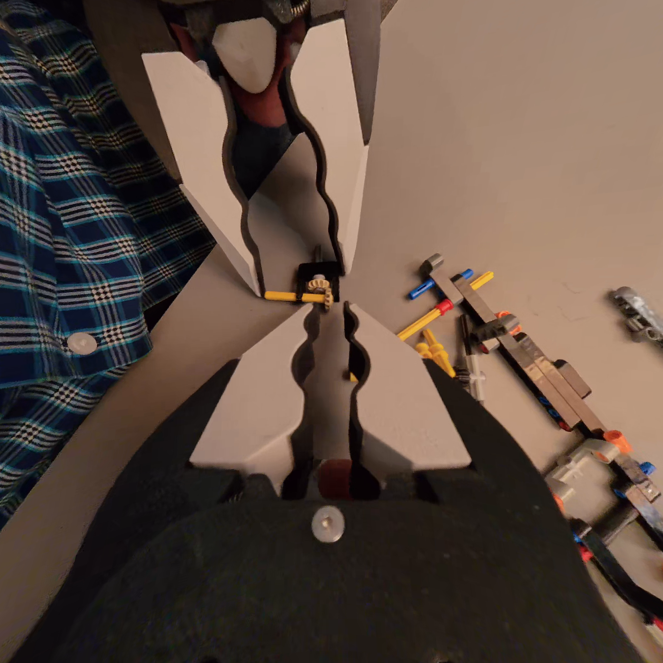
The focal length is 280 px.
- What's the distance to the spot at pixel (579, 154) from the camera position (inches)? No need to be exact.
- I'd say 8 inches.
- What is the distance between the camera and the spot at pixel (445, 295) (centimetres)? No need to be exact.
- 16 centimetres from the camera.
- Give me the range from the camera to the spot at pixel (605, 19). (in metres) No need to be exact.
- Close to 0.22 metres.
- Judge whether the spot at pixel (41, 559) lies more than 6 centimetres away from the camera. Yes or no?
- Yes
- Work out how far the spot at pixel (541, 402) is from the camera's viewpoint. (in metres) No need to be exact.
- 0.15 metres from the camera.
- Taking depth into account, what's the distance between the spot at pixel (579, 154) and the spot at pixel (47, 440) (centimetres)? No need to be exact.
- approx 36 centimetres
